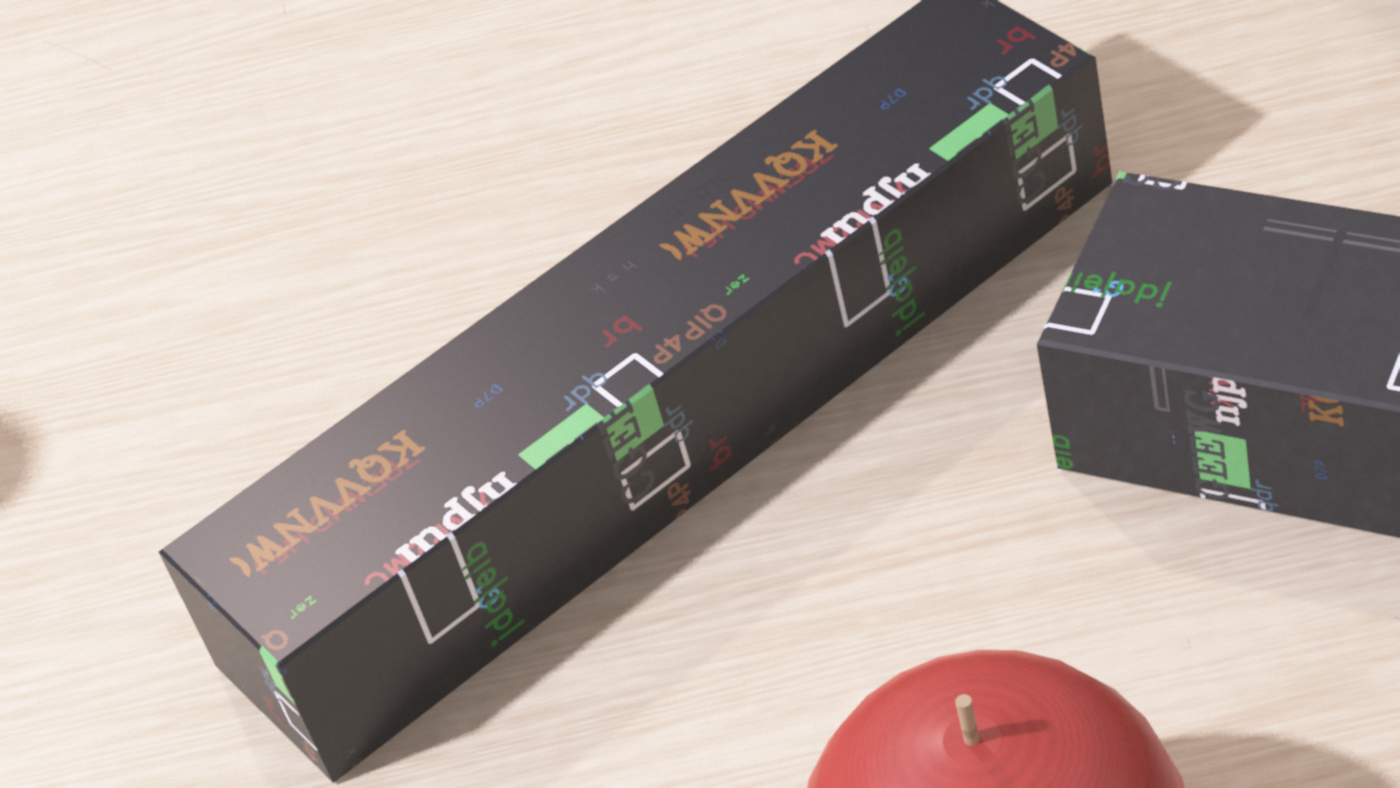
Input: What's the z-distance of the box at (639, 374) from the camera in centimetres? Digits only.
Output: 59.2
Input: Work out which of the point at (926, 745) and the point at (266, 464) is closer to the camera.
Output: point at (926, 745)
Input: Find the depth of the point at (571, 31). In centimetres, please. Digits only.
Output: 72.5
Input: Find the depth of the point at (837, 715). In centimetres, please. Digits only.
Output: 57.5
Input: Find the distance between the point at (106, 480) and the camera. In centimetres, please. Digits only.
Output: 65.4
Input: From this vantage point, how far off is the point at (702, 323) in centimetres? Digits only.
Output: 59.8
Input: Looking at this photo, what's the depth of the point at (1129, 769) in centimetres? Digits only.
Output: 49.2
